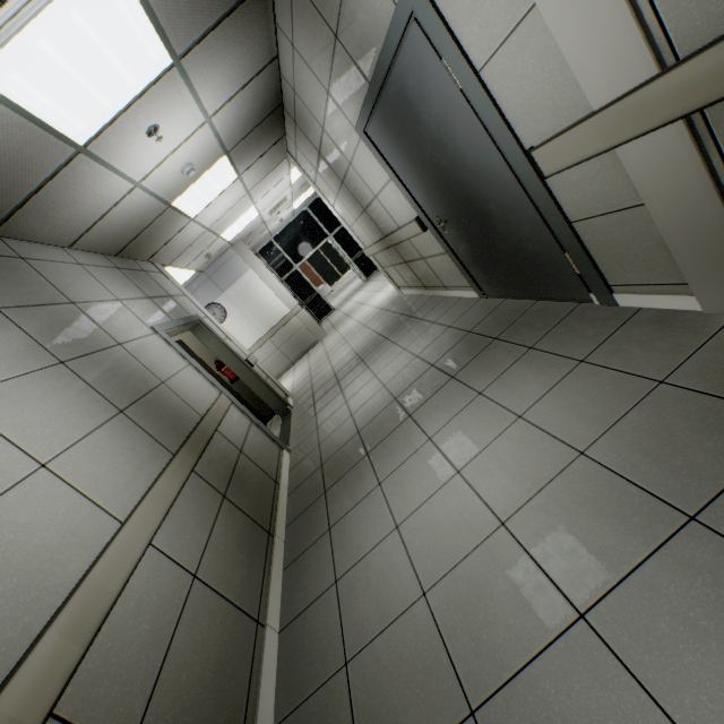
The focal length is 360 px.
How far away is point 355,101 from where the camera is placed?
3.20 m

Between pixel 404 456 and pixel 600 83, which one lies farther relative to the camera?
pixel 404 456

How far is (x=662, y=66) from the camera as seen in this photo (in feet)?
4.13

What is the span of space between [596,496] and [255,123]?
530 cm

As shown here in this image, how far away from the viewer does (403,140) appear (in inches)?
118

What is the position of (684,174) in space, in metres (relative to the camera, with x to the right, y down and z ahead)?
(1.28, -0.74, 1.44)

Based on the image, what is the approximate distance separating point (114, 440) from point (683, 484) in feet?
9.60

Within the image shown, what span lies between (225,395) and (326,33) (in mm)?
3564

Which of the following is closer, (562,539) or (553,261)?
(562,539)

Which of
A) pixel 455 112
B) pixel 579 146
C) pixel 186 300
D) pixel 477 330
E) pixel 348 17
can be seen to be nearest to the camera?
pixel 579 146

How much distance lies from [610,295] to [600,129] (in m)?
1.11

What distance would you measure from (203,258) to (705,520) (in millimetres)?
8775

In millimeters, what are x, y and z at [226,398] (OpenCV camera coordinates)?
(-1561, 424, 4180)

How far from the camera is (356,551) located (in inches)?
90.0

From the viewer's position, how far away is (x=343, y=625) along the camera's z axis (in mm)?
1915

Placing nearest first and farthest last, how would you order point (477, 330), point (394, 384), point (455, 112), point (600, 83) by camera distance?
1. point (600, 83)
2. point (455, 112)
3. point (477, 330)
4. point (394, 384)

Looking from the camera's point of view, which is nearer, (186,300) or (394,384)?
(394,384)

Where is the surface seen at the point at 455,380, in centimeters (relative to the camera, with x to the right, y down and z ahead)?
(79, 16, 308)

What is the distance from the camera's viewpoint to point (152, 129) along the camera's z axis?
10.6 ft

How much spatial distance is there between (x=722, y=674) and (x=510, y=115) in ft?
7.79

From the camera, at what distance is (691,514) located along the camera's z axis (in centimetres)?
124

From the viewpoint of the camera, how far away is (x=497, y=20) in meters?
1.63

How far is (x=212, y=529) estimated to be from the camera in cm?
244
